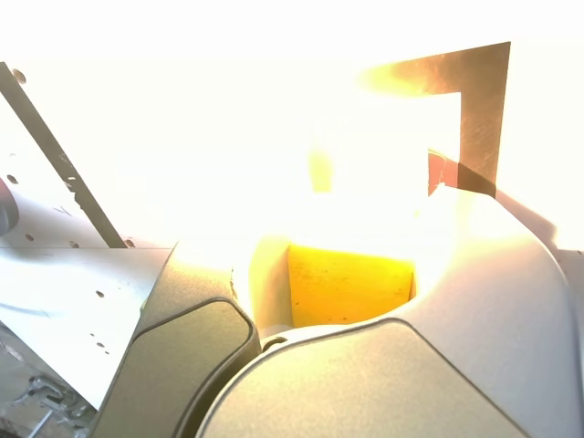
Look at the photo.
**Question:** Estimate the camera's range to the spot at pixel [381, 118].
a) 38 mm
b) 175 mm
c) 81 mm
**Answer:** b)

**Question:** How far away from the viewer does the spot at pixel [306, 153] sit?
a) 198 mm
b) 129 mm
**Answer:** a)

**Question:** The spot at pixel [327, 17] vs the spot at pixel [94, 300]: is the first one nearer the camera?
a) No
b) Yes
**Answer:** b)

